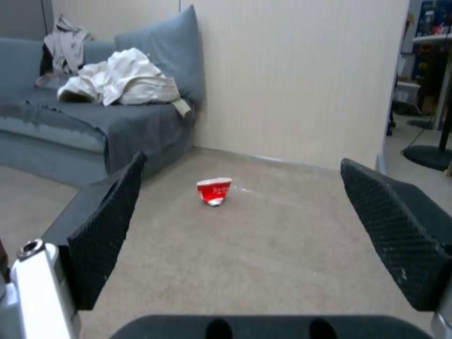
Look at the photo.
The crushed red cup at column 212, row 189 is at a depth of 103.2 centimeters.
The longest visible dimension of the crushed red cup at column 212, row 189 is 13.3 centimeters.
